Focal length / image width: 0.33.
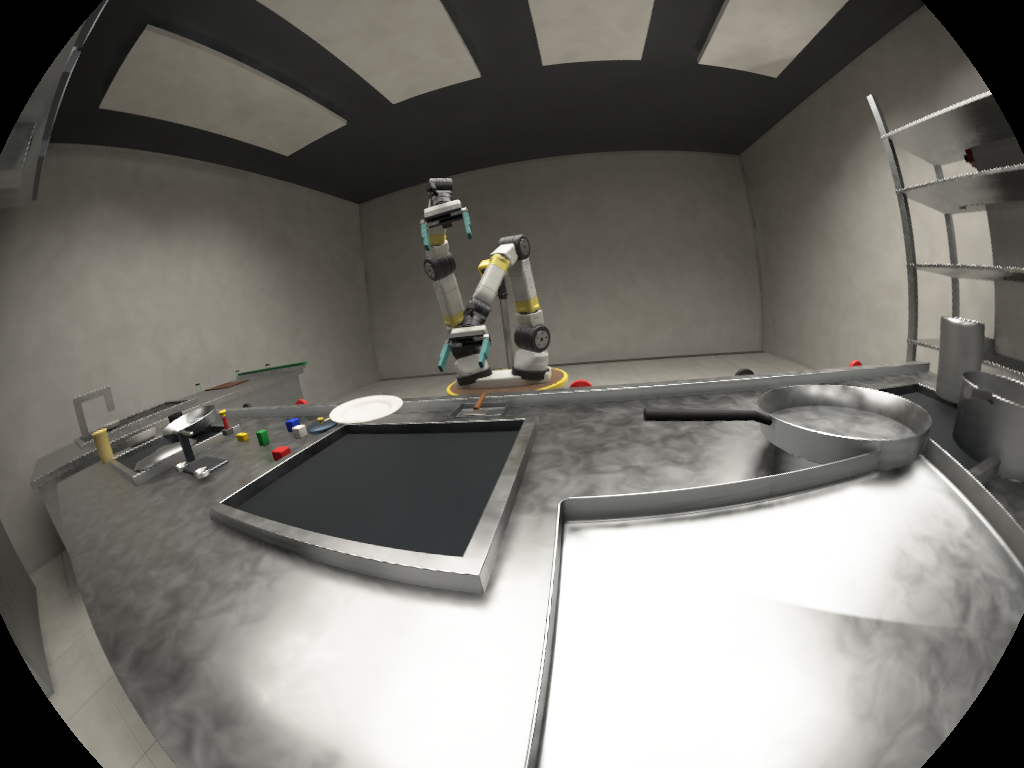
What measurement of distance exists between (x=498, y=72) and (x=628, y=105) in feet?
6.83

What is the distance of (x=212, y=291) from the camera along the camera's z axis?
10.505ft

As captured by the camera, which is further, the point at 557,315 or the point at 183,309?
the point at 557,315

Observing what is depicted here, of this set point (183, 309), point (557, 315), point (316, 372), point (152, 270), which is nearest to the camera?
point (152, 270)

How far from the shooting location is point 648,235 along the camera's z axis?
18.616 feet

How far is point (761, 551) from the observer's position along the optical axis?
26.3 cm

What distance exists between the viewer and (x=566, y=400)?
3.330 ft

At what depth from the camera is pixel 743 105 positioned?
297.1 cm

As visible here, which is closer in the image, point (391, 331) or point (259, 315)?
point (259, 315)

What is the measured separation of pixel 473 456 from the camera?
716mm

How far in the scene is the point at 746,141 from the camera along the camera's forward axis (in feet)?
13.45

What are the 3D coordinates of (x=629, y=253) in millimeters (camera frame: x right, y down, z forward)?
(2234, -2481, 5840)

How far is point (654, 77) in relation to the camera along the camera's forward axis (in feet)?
9.17

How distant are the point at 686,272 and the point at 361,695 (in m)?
6.97

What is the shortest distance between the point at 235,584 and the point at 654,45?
16.001ft

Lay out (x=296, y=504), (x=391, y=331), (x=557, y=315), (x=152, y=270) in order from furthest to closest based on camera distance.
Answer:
(x=391, y=331) > (x=557, y=315) > (x=152, y=270) > (x=296, y=504)

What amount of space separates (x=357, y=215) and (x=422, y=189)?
1689mm

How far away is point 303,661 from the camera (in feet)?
0.74

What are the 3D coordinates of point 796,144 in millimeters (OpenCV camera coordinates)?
(4408, -3711, 2935)

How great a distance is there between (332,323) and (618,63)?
6366mm

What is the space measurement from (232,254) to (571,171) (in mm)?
6078

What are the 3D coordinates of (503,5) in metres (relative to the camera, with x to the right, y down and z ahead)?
(-0.077, -3.445, 1.670)

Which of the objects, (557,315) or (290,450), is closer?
(290,450)
